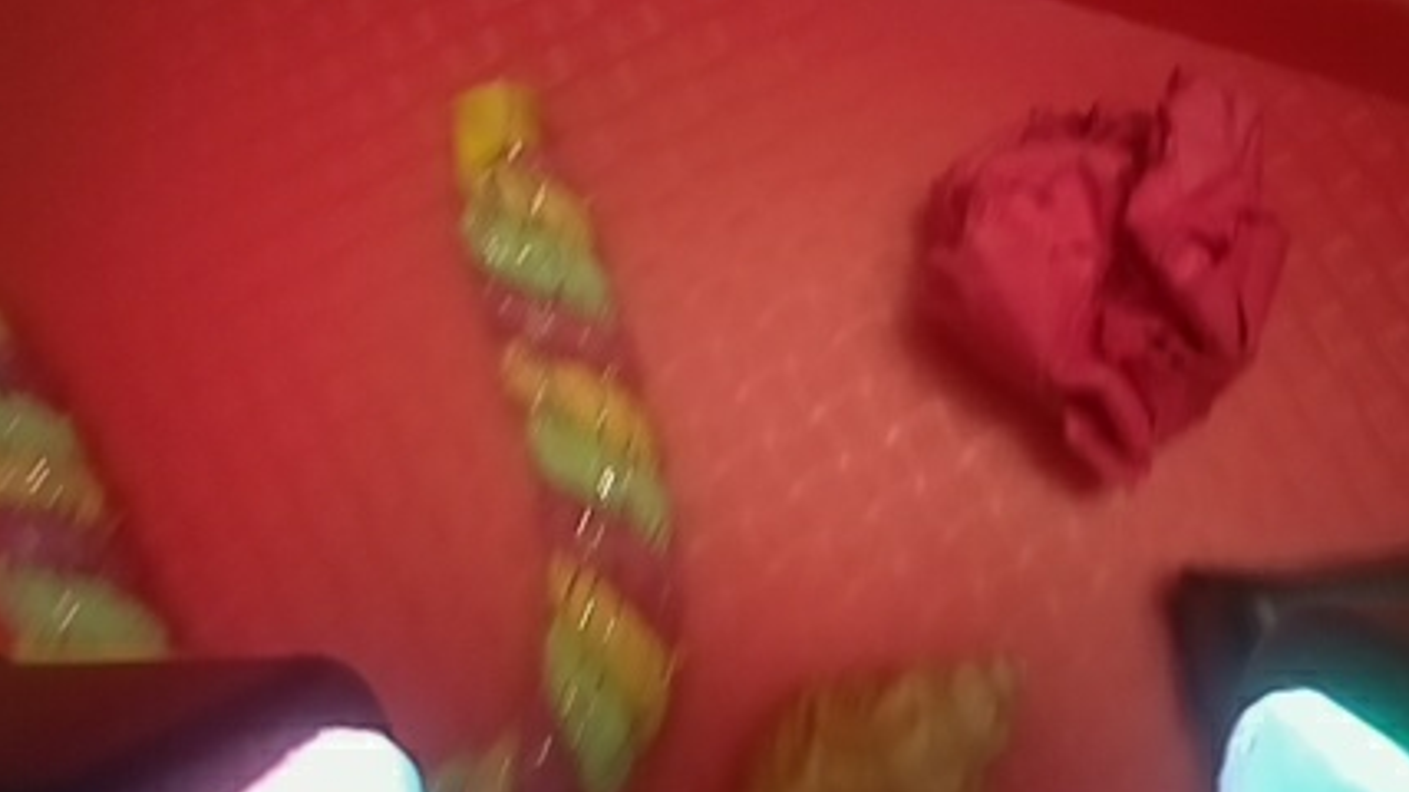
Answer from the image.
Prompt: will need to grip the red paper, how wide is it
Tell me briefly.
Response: Just about 2.0 inches.

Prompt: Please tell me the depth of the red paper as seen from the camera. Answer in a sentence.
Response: The red paper sits about 5.7 inches away.

